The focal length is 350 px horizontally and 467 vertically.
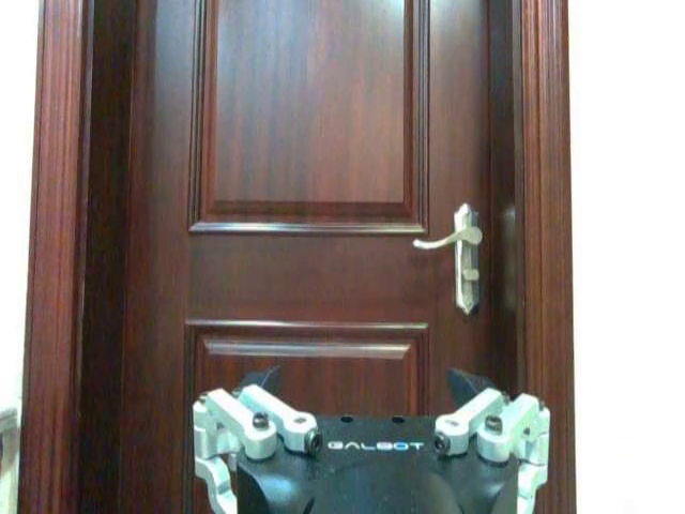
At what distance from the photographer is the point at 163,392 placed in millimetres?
630

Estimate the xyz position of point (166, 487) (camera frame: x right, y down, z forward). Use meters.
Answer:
(-0.326, 0.306, 0.626)

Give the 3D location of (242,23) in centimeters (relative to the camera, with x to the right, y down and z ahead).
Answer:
(-19.7, -33.8, 65.5)

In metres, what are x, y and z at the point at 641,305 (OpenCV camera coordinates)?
(0.443, 0.049, 0.519)

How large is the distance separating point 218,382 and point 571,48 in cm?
71.9

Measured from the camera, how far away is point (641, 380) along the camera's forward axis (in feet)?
1.688

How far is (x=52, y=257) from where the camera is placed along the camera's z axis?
20.92 inches

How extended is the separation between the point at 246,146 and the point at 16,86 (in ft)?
1.229

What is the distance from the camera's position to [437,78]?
0.637 metres

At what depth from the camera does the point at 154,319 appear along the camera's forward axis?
634 mm

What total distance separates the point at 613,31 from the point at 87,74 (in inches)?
32.77

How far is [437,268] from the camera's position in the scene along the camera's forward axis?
623 mm

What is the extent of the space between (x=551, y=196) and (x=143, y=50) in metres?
0.733

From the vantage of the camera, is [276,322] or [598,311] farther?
[276,322]

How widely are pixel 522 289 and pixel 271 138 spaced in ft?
1.539

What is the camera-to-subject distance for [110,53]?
0.595 m

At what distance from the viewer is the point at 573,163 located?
531 millimetres

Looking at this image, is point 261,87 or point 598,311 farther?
point 261,87

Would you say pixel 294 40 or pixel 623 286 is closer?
pixel 623 286

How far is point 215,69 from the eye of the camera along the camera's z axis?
2.138ft

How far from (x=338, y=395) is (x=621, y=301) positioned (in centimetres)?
46.0
